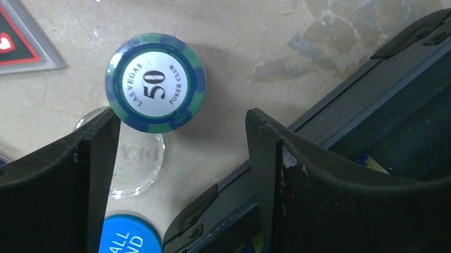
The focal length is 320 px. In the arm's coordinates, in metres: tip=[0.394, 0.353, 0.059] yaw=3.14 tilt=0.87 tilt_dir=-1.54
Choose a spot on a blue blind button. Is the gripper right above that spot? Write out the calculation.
Blue blind button: pixel (130, 237)
Spot straight below the gripper: (182, 114)
Gap right in the image: about -0.035 m
Gap up in the image: about -0.083 m
Image right, in the arm's axes = (cos(yaw), sin(yaw)) = (cos(3.14), sin(3.14)) = (-1.000, 0.002)
Image up, in the arm's axes = (-sin(yaw), cos(yaw)) = (-0.002, -1.000)
Move = gap right * image right + gap up * image up = -0.035 * (-1.000, 0.002) + (-0.083) * (-0.002, -1.000) = (0.035, 0.083) m
New position = tip + move = (0.394, 0.353) + (0.035, 0.083) = (0.429, 0.436) m
Distance to move = sqrt(0.035^2 + 0.083^2) = 0.090 m
Lined up (within 0.02 m)? 0.090 >= 0.02, so no
